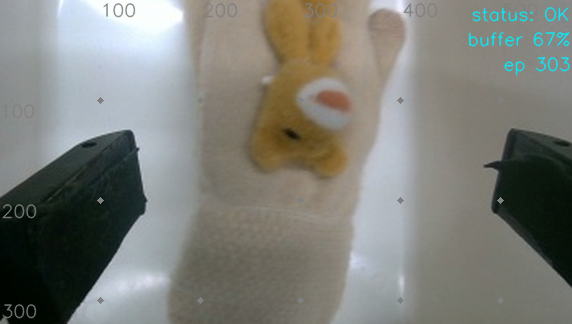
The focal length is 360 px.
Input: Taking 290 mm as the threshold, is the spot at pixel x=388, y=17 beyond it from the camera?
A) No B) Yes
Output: A
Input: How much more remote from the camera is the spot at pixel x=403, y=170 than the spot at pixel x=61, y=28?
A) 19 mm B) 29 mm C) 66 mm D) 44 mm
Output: D
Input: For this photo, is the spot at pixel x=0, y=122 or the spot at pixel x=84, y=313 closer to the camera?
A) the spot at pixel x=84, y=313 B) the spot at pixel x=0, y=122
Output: B
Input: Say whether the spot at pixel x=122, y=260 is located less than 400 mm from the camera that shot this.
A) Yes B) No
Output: A
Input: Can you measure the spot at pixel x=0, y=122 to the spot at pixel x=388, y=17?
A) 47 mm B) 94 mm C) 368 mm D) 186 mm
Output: D
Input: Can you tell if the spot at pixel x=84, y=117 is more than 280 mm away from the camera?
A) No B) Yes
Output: A
